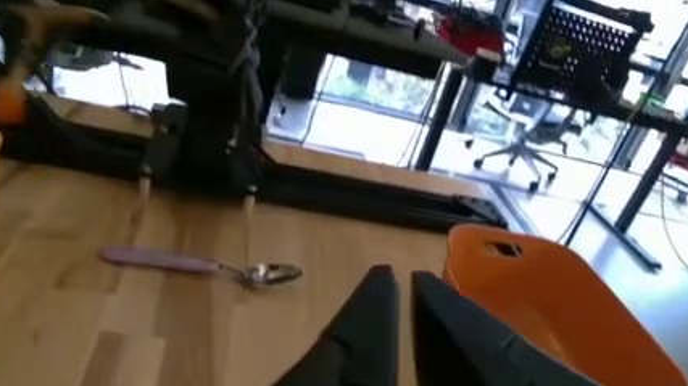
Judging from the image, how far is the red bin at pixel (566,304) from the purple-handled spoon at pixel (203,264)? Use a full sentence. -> The distance of the red bin at pixel (566,304) from the purple-handled spoon at pixel (203,264) is about 34.0 centimetres.
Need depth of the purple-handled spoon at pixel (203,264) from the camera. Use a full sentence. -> The purple-handled spoon at pixel (203,264) has a depth from the camera of 45.7 centimetres.
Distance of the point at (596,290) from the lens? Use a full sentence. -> In this image, the depth of the point at (596,290) is roughly 46.3 centimetres.
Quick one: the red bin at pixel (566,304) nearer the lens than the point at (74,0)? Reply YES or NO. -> NO
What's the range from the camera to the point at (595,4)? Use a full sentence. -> The point at (595,4) sits 207.8 centimetres from the camera.
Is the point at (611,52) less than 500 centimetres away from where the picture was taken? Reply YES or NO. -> YES
